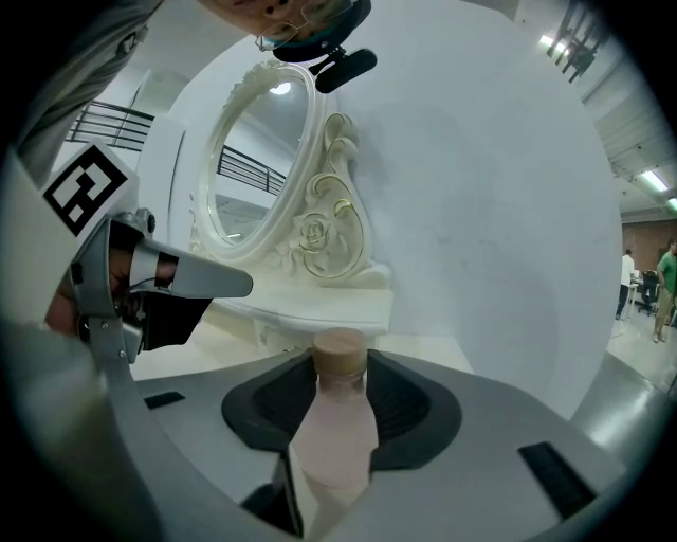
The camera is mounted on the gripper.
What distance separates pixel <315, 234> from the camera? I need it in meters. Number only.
0.255
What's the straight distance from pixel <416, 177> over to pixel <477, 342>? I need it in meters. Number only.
0.305
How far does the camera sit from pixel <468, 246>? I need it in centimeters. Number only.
21.5
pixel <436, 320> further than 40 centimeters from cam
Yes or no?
no
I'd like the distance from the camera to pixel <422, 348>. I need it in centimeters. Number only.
22.0
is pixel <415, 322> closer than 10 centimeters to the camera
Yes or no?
no
